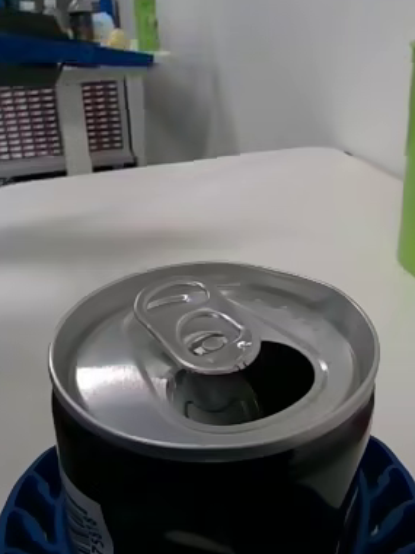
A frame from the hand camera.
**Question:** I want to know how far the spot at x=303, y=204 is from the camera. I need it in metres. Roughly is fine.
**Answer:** About 0.78 m.

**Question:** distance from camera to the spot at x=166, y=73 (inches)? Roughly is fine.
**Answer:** About 94 in.

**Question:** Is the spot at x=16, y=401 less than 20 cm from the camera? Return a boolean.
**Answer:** False

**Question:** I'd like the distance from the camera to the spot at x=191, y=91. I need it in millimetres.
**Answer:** About 2022 mm.

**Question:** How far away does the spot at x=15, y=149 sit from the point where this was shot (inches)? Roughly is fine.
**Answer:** About 137 in.

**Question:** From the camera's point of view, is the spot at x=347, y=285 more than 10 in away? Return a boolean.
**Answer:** True

